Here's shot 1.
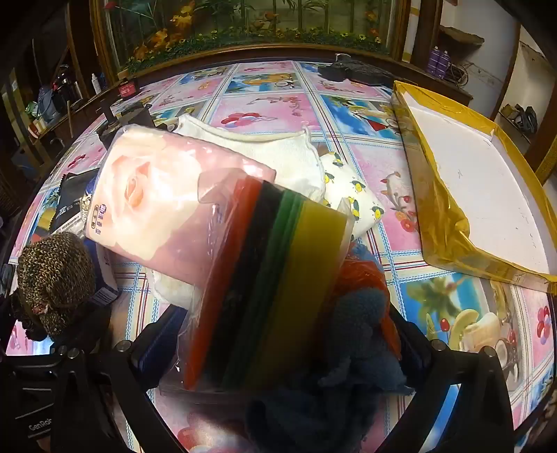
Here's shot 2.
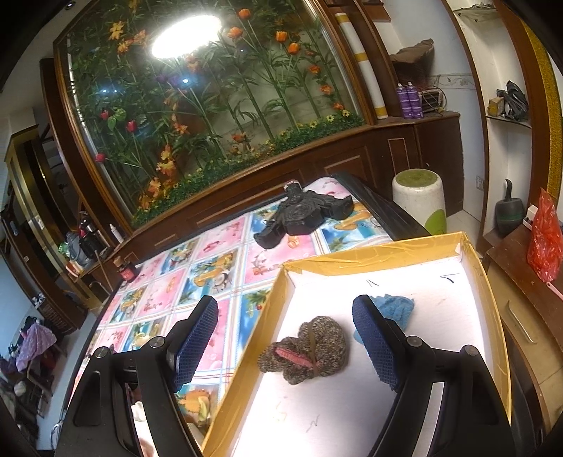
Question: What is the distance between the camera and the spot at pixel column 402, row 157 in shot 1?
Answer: Roughly 22.5cm from the viewpoint.

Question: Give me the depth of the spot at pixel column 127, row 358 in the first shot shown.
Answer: Roughly 5.7cm.

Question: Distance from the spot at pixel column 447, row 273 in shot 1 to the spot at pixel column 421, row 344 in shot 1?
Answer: Estimated: 11.1cm.

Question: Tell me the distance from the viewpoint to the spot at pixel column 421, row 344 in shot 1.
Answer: Around 6.8cm.

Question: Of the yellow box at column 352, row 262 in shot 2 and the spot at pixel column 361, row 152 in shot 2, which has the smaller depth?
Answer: Closer: the yellow box at column 352, row 262 in shot 2

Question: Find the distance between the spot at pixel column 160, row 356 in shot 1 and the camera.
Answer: The spot at pixel column 160, row 356 in shot 1 sits about 7.1cm away.

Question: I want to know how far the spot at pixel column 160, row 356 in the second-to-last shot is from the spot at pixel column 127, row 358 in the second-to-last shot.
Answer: ~1.6cm

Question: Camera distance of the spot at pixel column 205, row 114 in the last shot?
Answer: The depth is 107.8cm.

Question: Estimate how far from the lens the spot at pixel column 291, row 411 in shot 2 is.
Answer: Looks like 16.3cm.

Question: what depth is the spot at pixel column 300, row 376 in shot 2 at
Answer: That's 17.6cm.

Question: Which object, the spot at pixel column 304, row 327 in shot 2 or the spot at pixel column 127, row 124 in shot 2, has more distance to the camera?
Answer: Probably the spot at pixel column 127, row 124 in shot 2.

